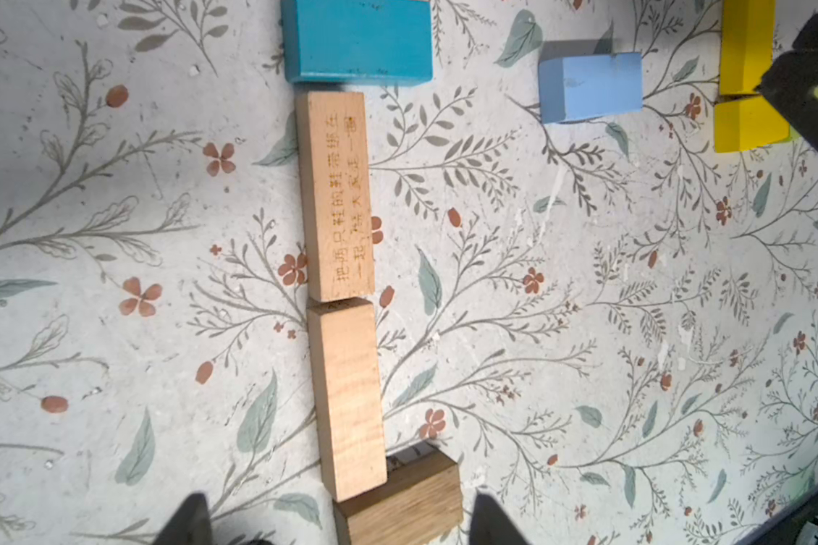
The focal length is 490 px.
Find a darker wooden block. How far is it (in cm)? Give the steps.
Location: (397, 513)
Edge pixels: (339, 541), (460, 475)
Size in the image = √((460 − 339)² + (541 − 475)²) = 138 px
Real size ≈ 6.1 cm
Distance from the camera = focal length × real size ÷ size in the image = 490 × 6.1 ÷ 138 = 21.7 cm
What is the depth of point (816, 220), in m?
0.387
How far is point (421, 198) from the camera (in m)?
0.218
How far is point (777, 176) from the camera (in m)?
0.356
